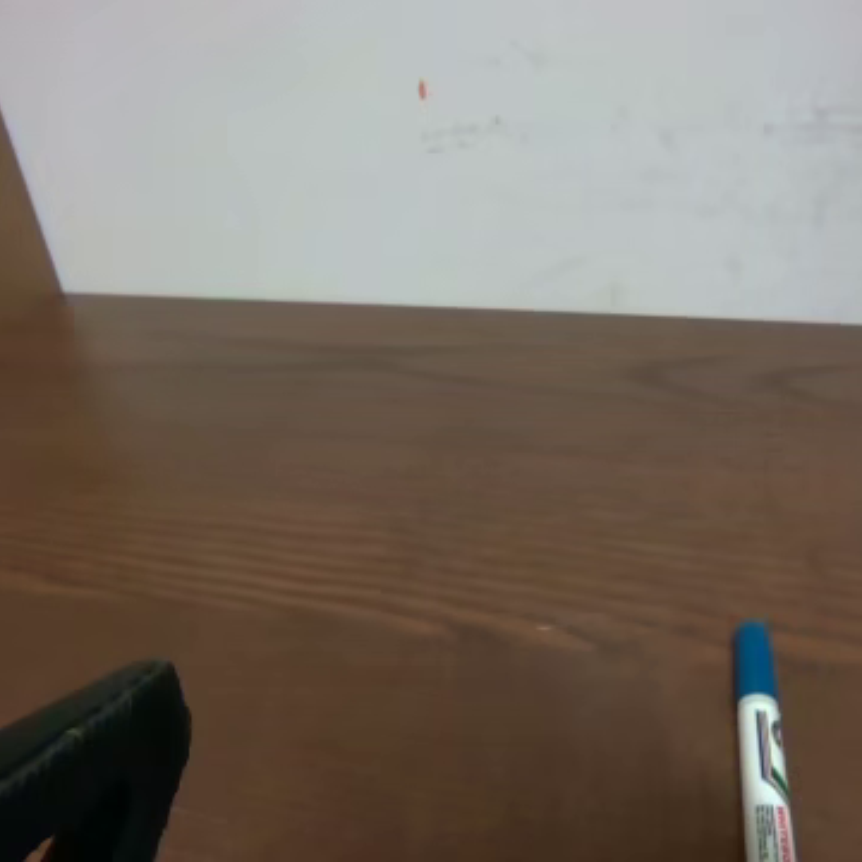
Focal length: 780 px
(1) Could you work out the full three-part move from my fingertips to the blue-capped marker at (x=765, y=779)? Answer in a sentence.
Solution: To bring the fingertips to the blue-capped marker at (x=765, y=779), the gripper must move 7.3 cm to the right, 13.8 cm down and 10.4 cm forward.
